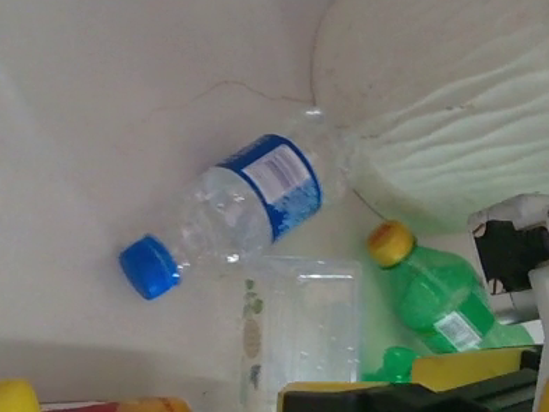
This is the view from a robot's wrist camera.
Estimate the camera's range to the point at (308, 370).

292 mm

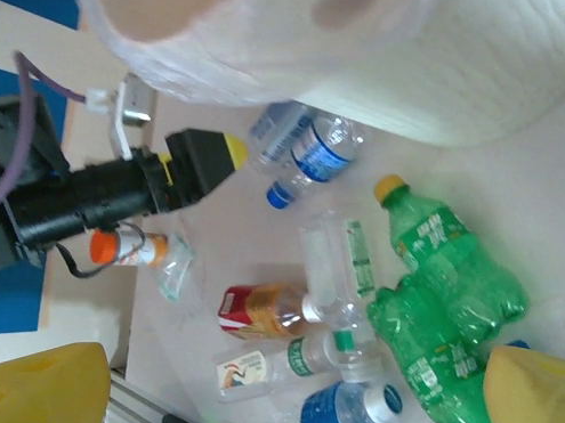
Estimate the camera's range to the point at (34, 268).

738 mm

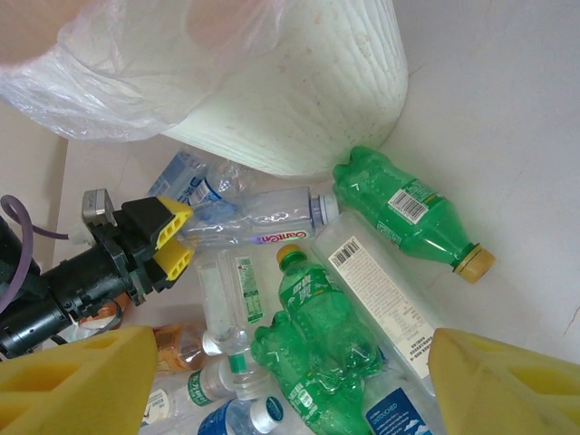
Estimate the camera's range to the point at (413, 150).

369 mm

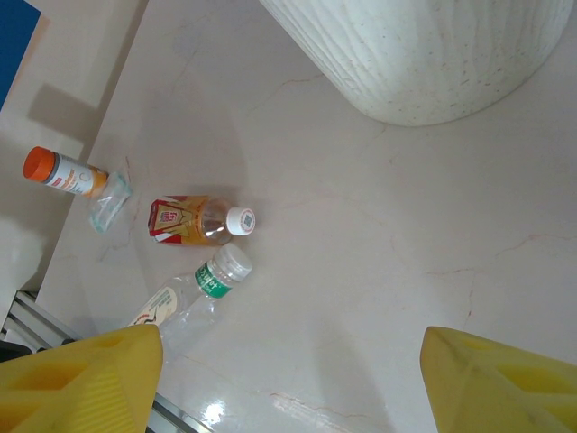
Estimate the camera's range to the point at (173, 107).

559 mm

